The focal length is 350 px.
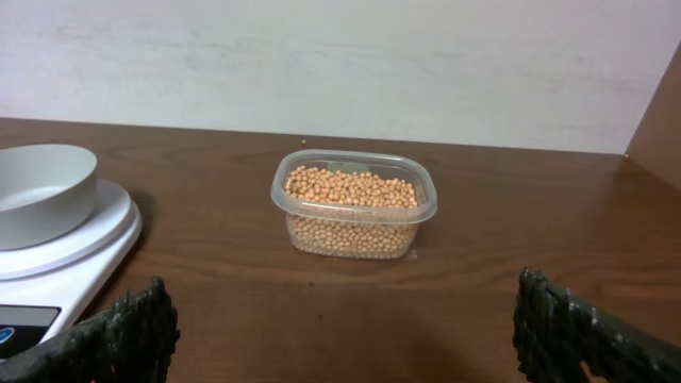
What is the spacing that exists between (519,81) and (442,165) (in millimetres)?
206

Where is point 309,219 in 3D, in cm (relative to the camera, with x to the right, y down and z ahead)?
(-2.6, 2.8, 32.3)

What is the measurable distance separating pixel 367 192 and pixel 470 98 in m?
0.343

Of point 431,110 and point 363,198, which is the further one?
point 431,110

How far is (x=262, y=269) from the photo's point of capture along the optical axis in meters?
0.334

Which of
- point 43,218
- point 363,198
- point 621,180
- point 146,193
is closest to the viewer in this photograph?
point 43,218

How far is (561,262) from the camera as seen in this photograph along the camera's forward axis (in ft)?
1.219

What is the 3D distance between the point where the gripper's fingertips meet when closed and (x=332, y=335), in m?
0.201

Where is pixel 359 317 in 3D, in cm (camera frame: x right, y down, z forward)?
(1.9, 10.9, 29.4)

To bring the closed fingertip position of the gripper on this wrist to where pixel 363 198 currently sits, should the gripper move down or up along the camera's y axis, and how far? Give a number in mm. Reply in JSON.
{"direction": "up", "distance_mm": 26}

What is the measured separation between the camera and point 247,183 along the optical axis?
18.40 inches

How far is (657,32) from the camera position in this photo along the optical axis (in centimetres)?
55.4

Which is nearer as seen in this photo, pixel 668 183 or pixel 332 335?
pixel 332 335

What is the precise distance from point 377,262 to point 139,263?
233 mm

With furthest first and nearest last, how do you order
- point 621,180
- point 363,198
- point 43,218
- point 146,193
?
point 621,180 > point 146,193 > point 363,198 > point 43,218

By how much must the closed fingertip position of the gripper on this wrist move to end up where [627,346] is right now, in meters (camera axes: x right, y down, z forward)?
(0.051, -0.008, -0.035)

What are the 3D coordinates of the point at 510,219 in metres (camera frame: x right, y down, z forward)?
(0.219, 0.038, 0.435)

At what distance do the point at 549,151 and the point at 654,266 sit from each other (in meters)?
0.306

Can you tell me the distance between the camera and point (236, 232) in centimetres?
37.9

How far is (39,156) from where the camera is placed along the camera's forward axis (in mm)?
332

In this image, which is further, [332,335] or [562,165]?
[562,165]

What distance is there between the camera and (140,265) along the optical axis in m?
0.329

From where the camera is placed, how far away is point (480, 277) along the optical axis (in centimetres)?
34.5

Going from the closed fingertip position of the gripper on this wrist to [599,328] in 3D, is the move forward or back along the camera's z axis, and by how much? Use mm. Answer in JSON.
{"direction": "back", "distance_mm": 30}

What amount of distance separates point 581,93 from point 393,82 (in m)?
0.334

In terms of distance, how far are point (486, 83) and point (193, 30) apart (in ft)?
1.584

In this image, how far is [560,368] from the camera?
72 mm
